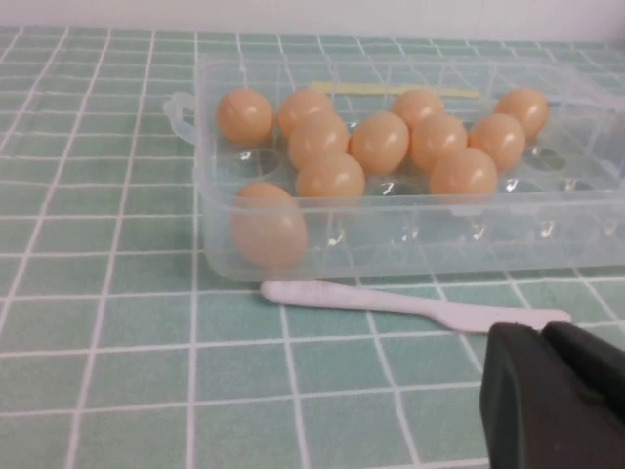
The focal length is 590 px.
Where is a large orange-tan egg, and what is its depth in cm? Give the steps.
Position in the image: (381, 137)
Opposite edges: (363, 120), (399, 166)
Size in the image = √((399 − 363)² + (166 − 120)²) = 58 px
Real size ≈ 4.2 cm
Depth = focal length × real size ÷ size in the image = 590 × 4.2 ÷ 58 = 42.7 cm
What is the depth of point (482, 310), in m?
0.336
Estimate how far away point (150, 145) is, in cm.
47.9
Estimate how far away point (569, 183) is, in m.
0.446
